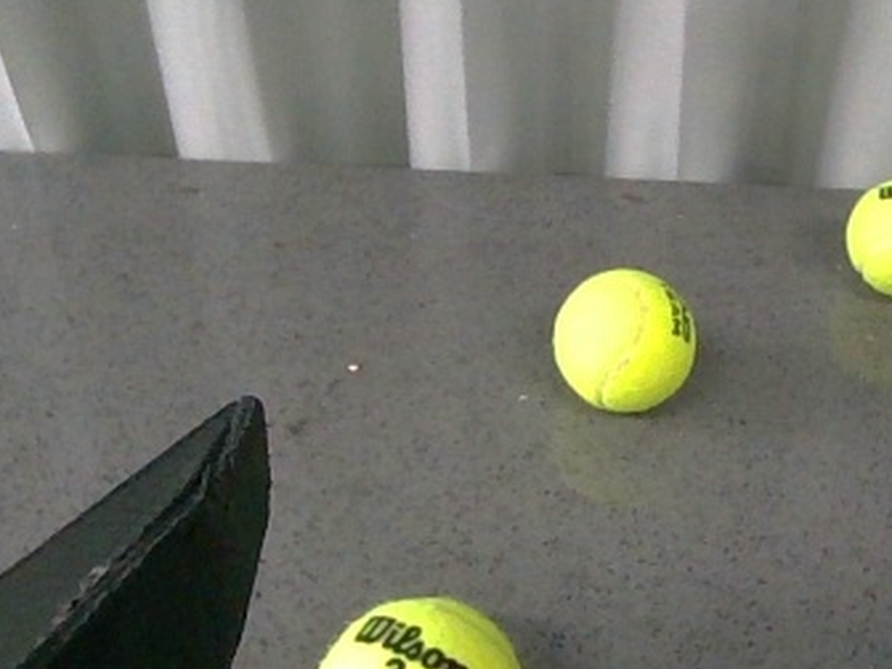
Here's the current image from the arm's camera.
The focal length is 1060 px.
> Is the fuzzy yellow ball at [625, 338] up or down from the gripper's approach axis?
down
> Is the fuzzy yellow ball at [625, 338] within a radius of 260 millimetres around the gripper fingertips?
no
